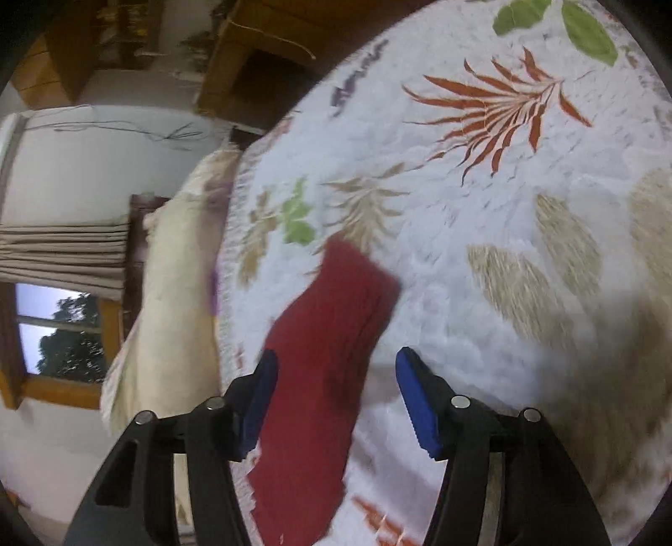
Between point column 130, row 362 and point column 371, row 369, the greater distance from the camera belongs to point column 130, row 362.
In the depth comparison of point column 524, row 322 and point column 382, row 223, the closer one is point column 524, row 322.
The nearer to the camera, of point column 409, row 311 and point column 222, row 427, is point column 222, row 427.
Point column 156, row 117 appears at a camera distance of 128cm.
